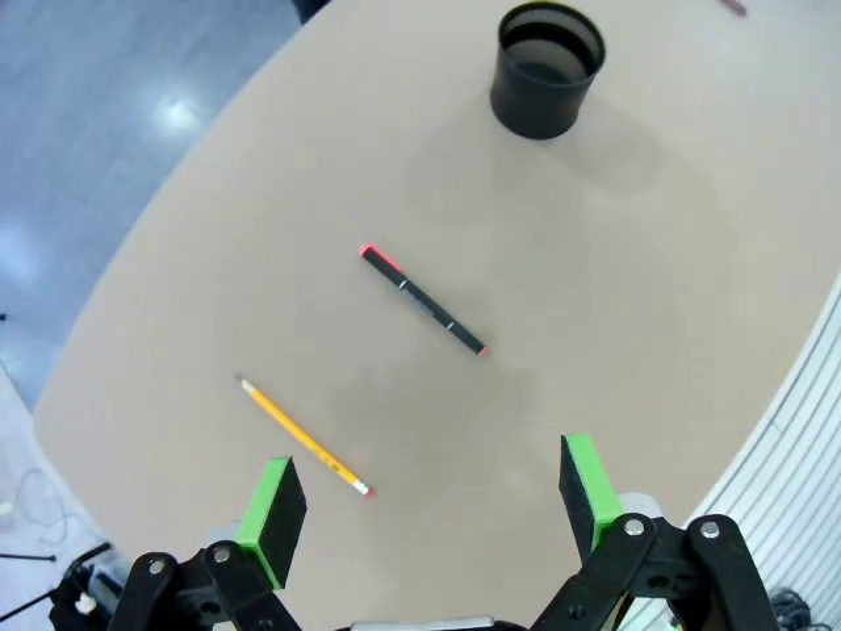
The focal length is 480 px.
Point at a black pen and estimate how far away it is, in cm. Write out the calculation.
Location: (369, 253)
Edge pixels: (362, 245), (485, 351)
Size in the image = √((485 − 362)² + (351 − 245)²) = 162 px
Actual size ≈ 13.7 cm
Distance from the camera = focal length × actual size / size in the image = 480 × 13.7 / 162 = 40.6 cm
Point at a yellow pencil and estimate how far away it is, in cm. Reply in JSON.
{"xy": [264, 401], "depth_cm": 40.5}
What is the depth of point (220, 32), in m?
1.42
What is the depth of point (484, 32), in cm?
40.7
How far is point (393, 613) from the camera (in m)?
0.40
